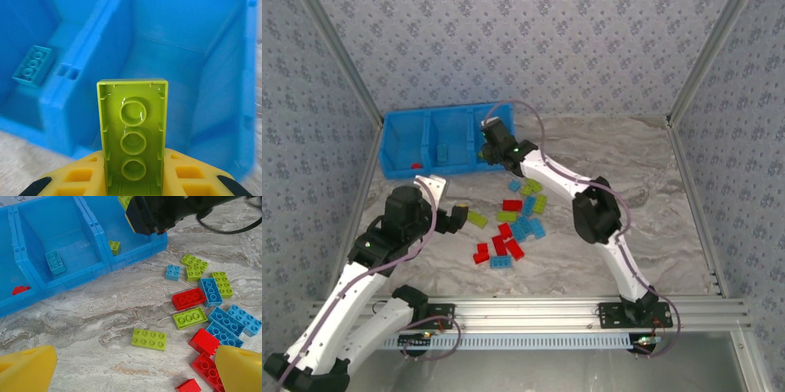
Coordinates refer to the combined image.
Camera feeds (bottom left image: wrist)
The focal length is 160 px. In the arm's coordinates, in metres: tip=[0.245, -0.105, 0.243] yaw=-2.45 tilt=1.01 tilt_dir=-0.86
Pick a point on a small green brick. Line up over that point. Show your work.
Small green brick: pixel (114, 246)
Going straight down, the gripper lands at: (139, 381)
Offset right in the picture ≈ -0.061 m
Offset up in the picture ≈ 0.313 m
Picture right, in the arm's axes = (cos(yaw), sin(yaw)) = (cos(-2.45), sin(-2.45)) = (-0.770, -0.638)
Picture up, in the arm's axes = (-sin(yaw), cos(yaw)) = (0.638, -0.770)
Move = offset right · picture right + offset up · picture up = -0.061 · (-0.770, -0.638) + 0.313 · (0.638, -0.770) = (0.247, -0.202) m
Target = tip + move = (0.245, -0.105) + (0.247, -0.202) = (0.492, -0.307) m
Length of the move = √(0.247² + (-0.202)²) = 0.319 m
Lined up to begin with (within 0.02 m)? 0.319 ≥ 0.02, so no
